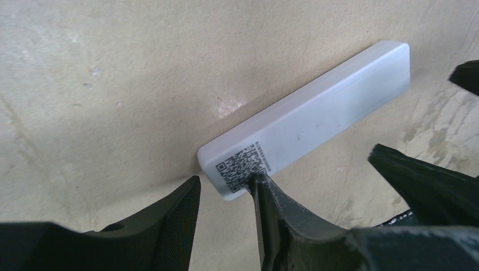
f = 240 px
Q1. Is the QR code left or right of the robot hand?
A) right
B) left
A1. A)

